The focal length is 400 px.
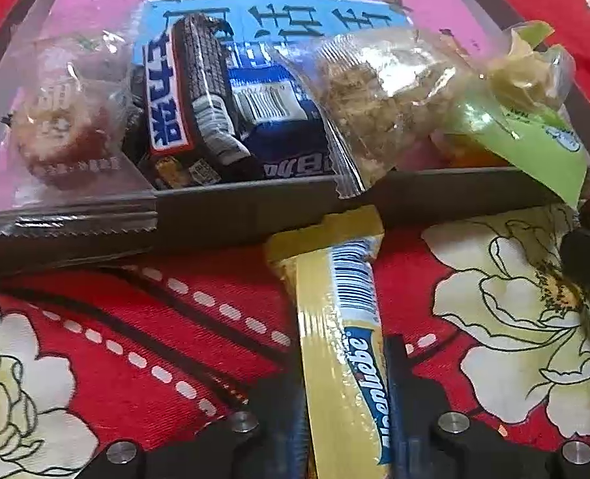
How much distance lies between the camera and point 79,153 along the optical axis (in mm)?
94

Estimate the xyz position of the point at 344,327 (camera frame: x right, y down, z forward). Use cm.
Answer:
(1.3, 2.3, 10.3)

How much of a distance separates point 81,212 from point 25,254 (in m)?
0.035

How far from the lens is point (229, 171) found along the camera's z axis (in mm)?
116

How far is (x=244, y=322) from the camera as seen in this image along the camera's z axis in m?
0.123

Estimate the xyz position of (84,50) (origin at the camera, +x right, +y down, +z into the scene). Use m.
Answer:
(-0.062, -0.053, 0.095)

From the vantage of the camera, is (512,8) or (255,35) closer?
(255,35)

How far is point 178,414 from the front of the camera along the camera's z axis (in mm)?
105

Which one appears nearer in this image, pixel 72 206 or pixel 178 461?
pixel 178 461

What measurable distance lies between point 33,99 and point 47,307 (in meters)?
0.066

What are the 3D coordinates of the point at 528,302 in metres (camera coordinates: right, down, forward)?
(0.090, 0.025, 0.137)

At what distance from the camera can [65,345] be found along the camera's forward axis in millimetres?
110

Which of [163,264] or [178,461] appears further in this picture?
[163,264]

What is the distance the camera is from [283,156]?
0.135 meters

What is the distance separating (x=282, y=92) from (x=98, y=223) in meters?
0.078

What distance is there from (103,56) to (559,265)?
0.189 metres

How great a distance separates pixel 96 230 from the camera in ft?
0.337

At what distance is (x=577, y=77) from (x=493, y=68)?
154mm

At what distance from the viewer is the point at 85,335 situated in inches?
4.42

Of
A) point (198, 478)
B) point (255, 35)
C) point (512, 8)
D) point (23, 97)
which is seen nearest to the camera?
point (198, 478)

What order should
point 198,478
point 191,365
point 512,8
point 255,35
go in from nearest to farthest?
point 198,478 → point 191,365 → point 255,35 → point 512,8

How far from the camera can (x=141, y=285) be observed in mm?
122

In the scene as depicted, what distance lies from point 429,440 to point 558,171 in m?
0.116
